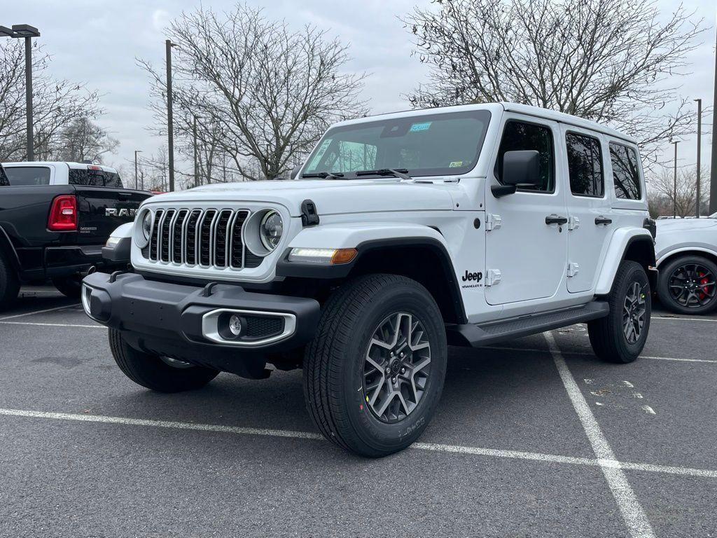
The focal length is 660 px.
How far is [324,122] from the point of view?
62.7 feet

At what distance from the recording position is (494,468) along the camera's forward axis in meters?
3.29

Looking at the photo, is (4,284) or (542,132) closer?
(542,132)

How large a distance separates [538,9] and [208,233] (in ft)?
47.0

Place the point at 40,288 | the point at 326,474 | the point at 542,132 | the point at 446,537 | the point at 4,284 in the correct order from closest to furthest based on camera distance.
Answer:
the point at 446,537
the point at 326,474
the point at 542,132
the point at 4,284
the point at 40,288

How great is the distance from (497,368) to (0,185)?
251 inches

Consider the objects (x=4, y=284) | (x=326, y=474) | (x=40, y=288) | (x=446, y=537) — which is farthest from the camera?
(x=40, y=288)

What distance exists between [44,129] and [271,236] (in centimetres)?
1847

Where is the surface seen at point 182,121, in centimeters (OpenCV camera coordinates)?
(-508, -425, 1914)

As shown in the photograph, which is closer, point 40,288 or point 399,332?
point 399,332

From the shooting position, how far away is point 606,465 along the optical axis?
334 centimetres

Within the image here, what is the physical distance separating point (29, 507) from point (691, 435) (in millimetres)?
3466

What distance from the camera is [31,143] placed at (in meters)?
15.8

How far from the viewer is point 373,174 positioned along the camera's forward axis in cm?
430

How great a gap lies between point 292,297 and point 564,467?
1609mm

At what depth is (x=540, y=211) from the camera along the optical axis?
180 inches

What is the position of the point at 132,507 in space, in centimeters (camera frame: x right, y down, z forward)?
(-97, 102, 284)

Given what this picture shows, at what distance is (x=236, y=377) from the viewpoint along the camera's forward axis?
5.05 metres

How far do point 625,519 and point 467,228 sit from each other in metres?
1.79

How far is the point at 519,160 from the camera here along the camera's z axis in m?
3.87

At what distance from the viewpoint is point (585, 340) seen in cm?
683

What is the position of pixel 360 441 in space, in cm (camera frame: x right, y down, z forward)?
(1, 84, 324)

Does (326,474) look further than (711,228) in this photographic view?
No
